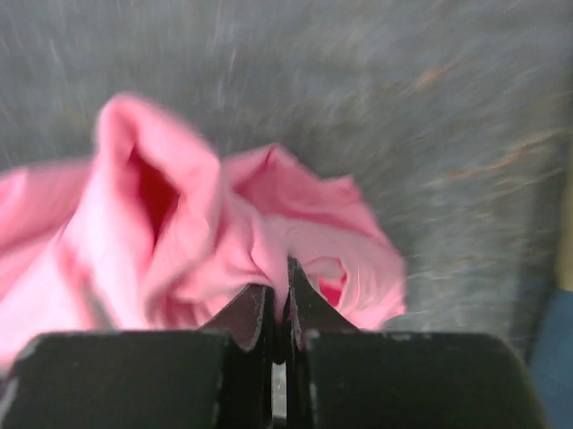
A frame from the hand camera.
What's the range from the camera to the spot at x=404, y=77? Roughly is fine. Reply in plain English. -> It's roughly 0.34 m from the lens.
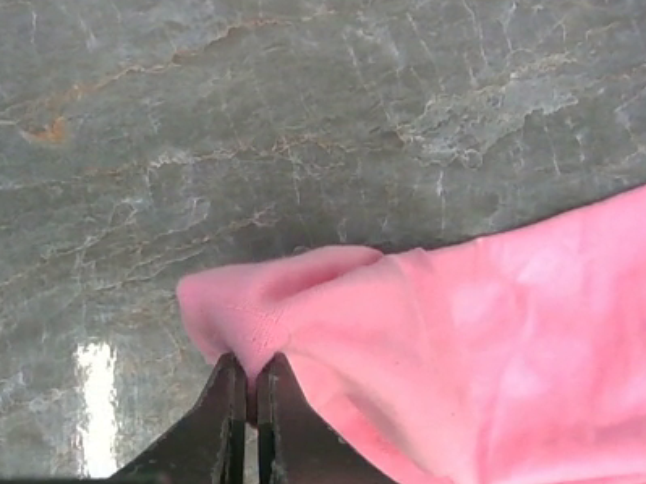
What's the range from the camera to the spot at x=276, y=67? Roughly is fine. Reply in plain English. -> It's roughly 0.32 m from the lens.
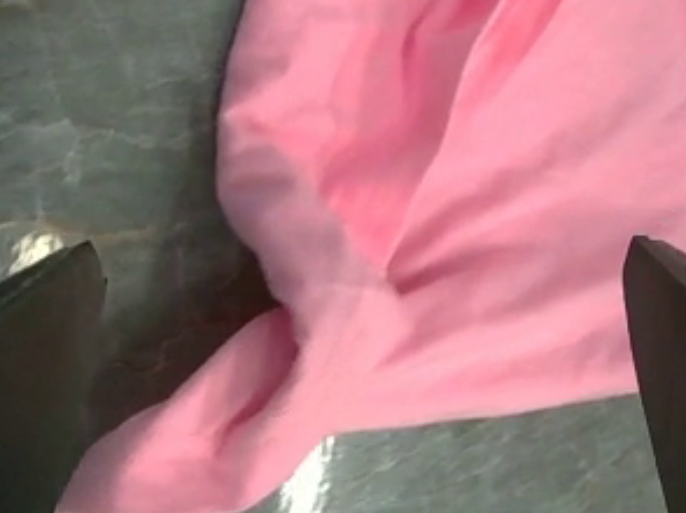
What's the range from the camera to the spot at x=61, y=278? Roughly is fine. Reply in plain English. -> It's roughly 0.13 m from the lens.
